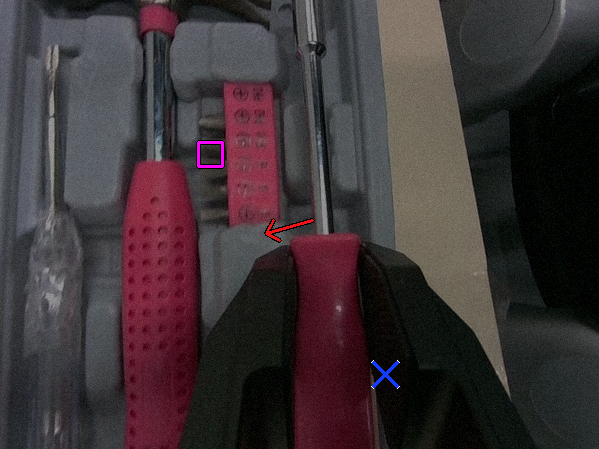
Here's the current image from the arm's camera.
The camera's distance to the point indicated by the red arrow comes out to 11.0cm.
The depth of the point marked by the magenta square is 12.0cm.
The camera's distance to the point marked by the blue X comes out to 7.2cm.
